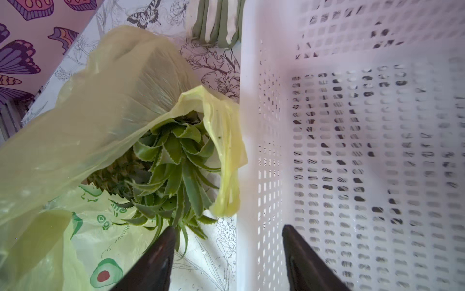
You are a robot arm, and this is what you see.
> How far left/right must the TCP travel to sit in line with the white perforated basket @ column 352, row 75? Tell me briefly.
Maybe 15.5 cm right.
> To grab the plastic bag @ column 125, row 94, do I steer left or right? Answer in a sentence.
I'd say left.
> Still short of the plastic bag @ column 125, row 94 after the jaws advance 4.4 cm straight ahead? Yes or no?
Yes
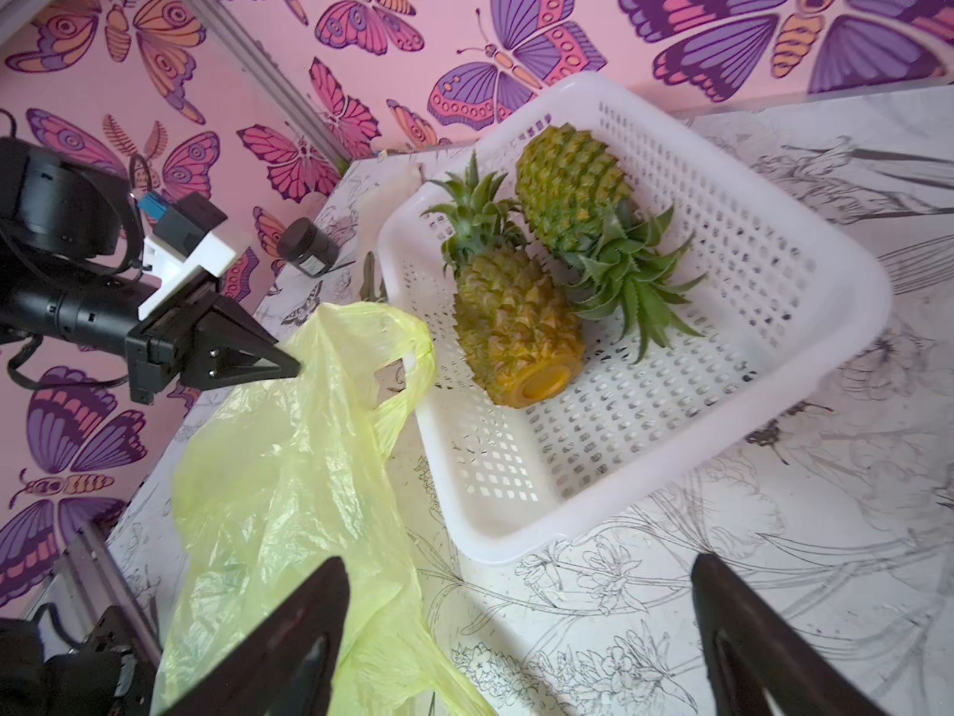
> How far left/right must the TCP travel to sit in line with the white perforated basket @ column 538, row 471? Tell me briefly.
Maybe 1.4 cm right.
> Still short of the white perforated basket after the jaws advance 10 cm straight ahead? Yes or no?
Yes
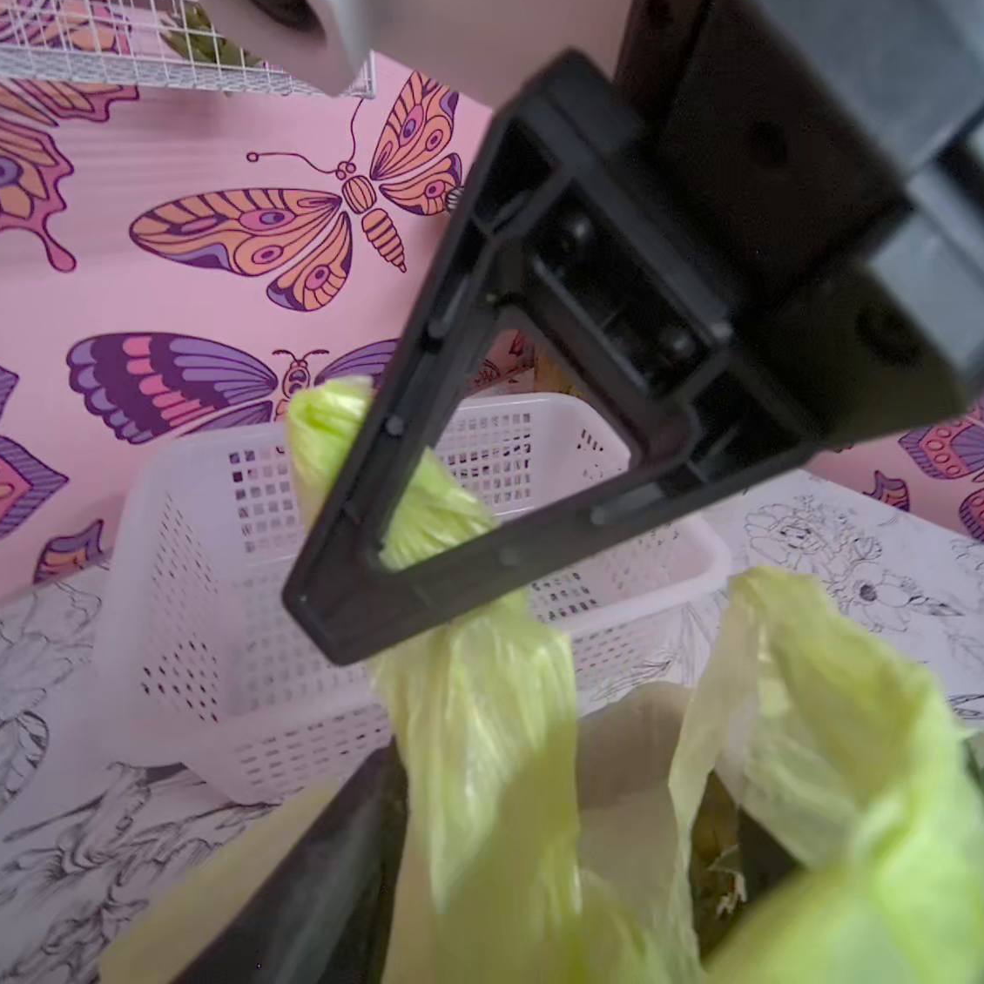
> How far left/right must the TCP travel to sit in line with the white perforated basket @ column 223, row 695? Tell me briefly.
Maybe 22.7 cm left.
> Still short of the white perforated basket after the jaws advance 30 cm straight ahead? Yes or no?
No
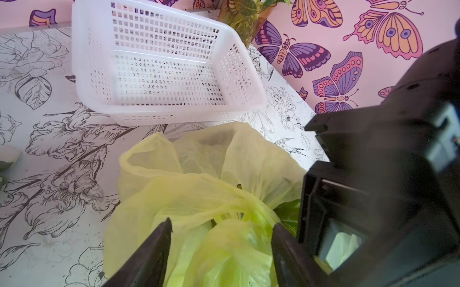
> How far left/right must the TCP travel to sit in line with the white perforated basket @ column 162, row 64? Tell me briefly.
Maybe 15.8 cm left.
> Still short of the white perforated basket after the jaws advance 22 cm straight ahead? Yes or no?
Yes
